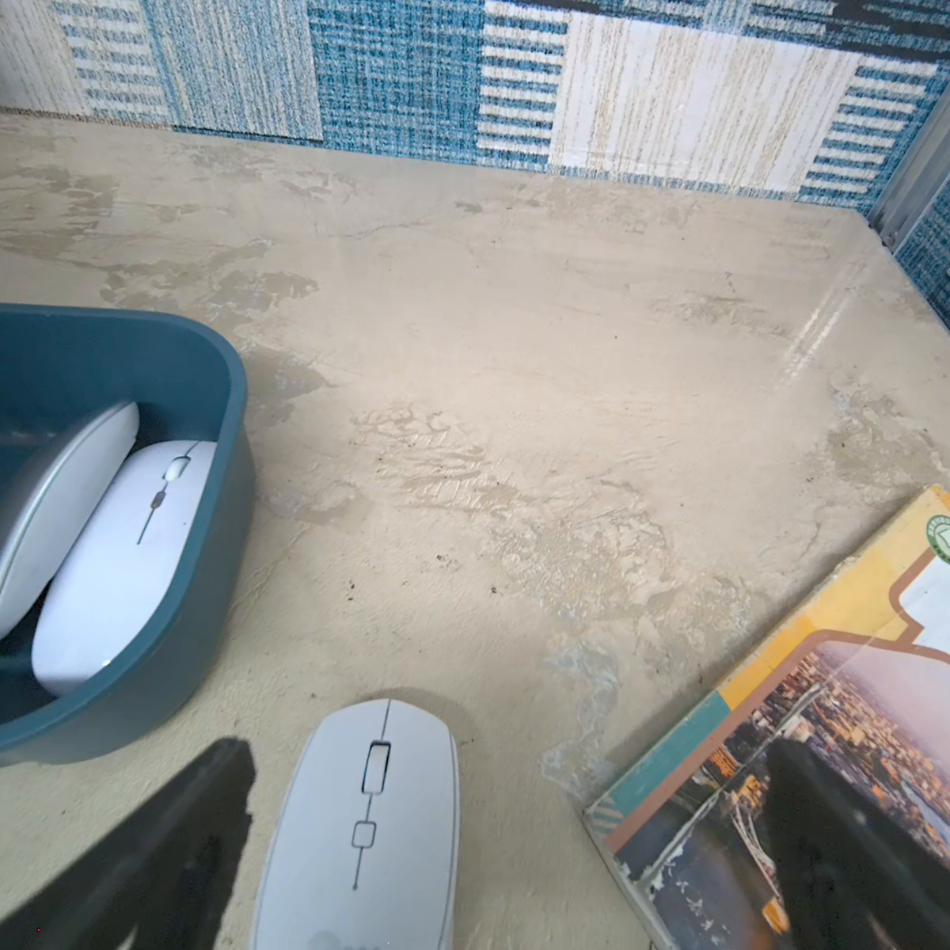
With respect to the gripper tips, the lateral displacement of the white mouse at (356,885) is 46mm to the left.
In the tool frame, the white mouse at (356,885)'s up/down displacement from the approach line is 83mm down.
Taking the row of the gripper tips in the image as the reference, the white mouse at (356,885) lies below it.
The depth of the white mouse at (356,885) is 156mm.
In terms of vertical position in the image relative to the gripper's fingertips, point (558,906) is further down.
